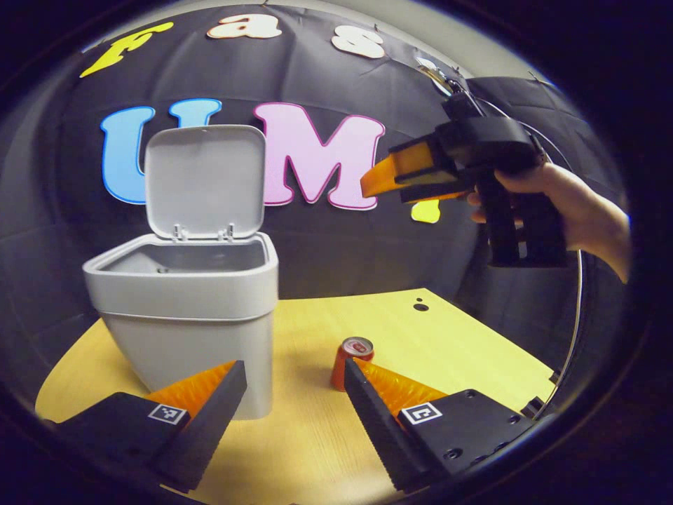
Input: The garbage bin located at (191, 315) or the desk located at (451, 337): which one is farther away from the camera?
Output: desk
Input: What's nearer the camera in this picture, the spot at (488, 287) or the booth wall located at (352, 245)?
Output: booth wall located at (352, 245)
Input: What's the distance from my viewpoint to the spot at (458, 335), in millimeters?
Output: 573
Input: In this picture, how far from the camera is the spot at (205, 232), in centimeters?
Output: 31.2
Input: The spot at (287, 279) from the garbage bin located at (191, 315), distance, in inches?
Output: 19.5
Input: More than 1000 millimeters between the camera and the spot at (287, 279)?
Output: Nope
